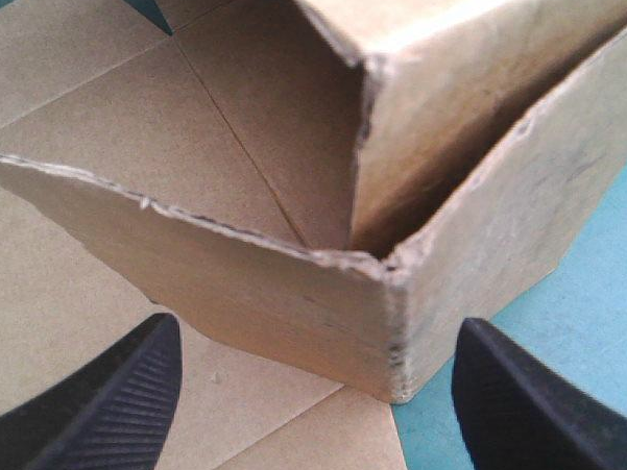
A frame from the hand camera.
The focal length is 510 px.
The spot at (626, 426) lies at roughly 78 millimetres from the camera.
Between the spot at (414, 434) and the spot at (111, 282), the one closer to the camera is the spot at (414, 434).
In camera coordinates, the spot at (139, 157) has a depth of 325 millimetres.
Measured point to point, the spot at (237, 112) and the spot at (139, 157) are 68 millimetres apart.
